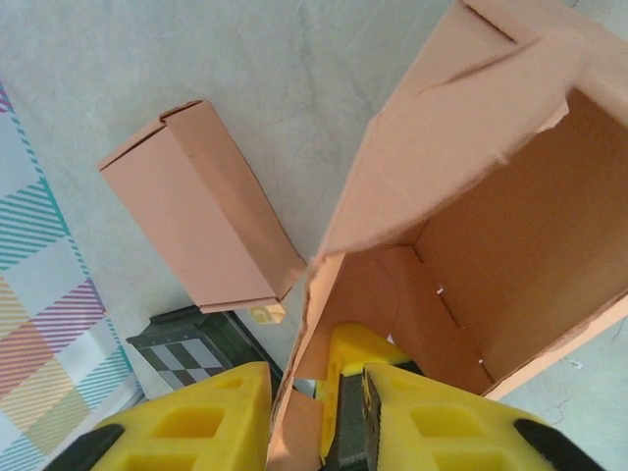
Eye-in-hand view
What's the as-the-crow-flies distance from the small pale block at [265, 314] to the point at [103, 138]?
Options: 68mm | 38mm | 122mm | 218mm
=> 218mm
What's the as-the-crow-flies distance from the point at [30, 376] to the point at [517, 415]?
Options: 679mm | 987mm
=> 679mm
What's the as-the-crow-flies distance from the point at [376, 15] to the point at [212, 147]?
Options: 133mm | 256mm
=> 133mm
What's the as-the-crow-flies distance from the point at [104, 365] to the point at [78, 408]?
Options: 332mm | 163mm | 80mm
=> 80mm
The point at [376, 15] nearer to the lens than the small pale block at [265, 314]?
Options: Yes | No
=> Yes
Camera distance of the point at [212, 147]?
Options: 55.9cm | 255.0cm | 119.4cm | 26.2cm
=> 26.2cm
